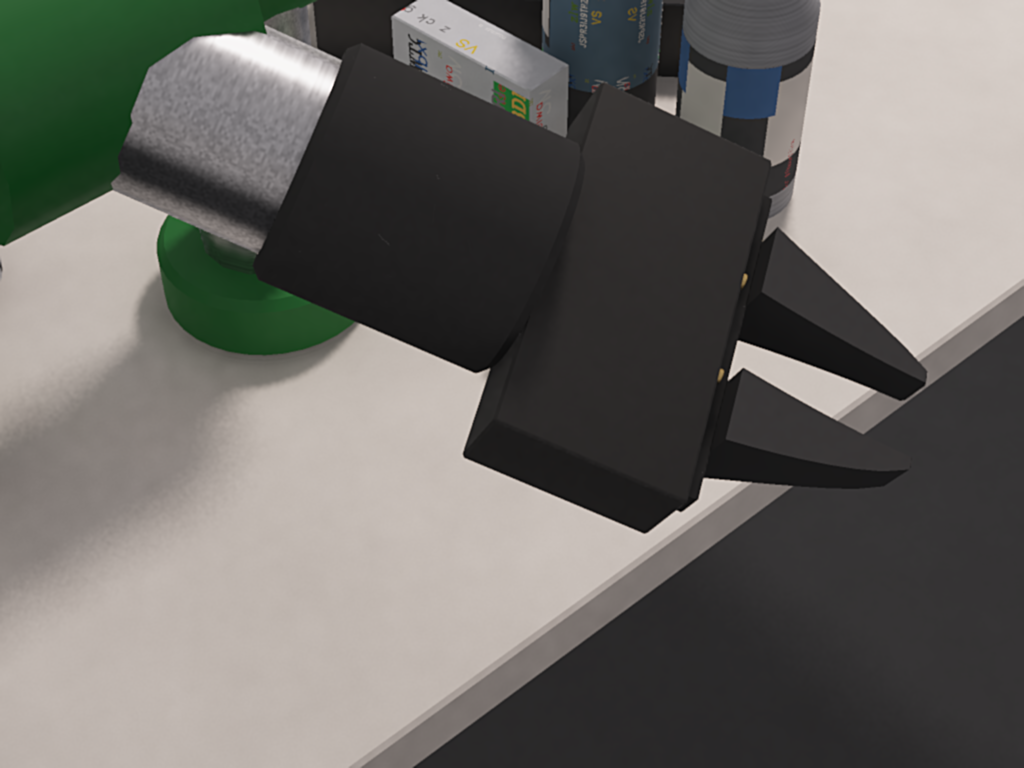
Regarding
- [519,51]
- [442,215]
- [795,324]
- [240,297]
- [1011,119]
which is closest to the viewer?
[442,215]

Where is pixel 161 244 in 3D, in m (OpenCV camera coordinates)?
(-0.163, -0.065, 0.826)

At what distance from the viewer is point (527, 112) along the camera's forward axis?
0.853 m

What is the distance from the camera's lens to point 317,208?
0.474 metres

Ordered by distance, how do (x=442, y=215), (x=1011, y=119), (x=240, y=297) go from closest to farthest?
(x=442, y=215), (x=240, y=297), (x=1011, y=119)

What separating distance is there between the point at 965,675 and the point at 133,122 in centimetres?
117.0

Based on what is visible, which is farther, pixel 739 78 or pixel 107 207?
pixel 107 207

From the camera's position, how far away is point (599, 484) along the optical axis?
0.492 metres

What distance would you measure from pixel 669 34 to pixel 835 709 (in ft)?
2.344

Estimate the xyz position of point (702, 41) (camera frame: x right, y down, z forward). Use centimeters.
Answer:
(8.8, -15.8, 82.0)

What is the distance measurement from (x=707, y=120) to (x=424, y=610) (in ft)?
0.925

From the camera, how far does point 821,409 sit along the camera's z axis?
2.623 ft

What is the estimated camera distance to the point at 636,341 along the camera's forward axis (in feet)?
1.652

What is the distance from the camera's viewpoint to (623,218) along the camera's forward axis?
51.9cm

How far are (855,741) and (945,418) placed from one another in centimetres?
38.1

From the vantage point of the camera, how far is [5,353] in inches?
32.43

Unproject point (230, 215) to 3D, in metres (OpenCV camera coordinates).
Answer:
(-0.077, -0.046, 0.487)

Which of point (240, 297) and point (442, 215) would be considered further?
point (240, 297)

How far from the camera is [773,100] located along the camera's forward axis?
83.2 cm

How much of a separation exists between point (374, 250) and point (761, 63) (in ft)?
1.263

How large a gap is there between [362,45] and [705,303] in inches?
4.84

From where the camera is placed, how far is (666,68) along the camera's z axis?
3.166ft
